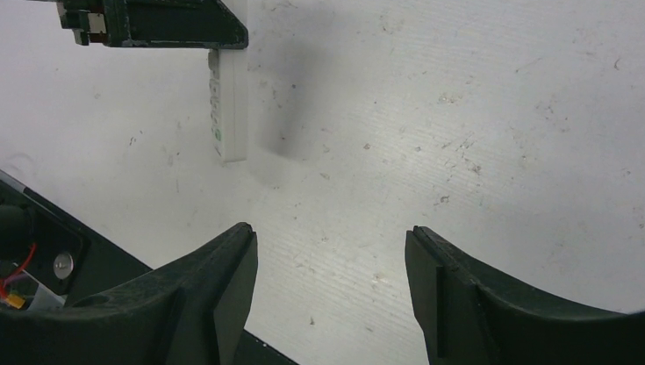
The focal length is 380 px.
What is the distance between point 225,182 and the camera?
374 millimetres

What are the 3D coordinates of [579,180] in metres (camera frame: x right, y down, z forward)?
(0.184, -0.002, 0.262)

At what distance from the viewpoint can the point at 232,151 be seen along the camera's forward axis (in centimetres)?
28.5

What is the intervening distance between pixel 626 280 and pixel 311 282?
23.0 centimetres

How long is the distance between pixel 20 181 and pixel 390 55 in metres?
0.48

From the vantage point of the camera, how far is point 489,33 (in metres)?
0.30

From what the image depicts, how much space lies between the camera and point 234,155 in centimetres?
28.8

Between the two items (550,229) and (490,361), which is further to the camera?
(550,229)

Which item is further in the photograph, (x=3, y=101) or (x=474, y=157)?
(x=3, y=101)

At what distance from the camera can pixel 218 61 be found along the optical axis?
0.845 feet

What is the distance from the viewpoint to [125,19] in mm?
200

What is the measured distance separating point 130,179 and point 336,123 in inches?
9.52

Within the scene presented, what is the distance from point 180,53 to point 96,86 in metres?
0.12

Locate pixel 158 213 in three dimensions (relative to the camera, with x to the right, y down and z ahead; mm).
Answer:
(-169, 32, 401)

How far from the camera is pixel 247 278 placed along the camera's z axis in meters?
0.14

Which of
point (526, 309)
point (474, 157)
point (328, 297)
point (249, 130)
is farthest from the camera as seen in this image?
point (249, 130)

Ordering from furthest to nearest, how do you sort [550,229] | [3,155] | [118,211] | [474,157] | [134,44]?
[3,155], [118,211], [474,157], [550,229], [134,44]

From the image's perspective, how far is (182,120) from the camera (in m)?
0.40

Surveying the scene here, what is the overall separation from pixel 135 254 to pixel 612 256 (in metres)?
0.42

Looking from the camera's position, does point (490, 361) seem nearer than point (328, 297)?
Yes

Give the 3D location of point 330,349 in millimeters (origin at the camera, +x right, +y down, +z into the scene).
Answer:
(7, 139, 315)

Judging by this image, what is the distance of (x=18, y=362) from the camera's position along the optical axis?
4.4 cm

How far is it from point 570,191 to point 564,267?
54mm
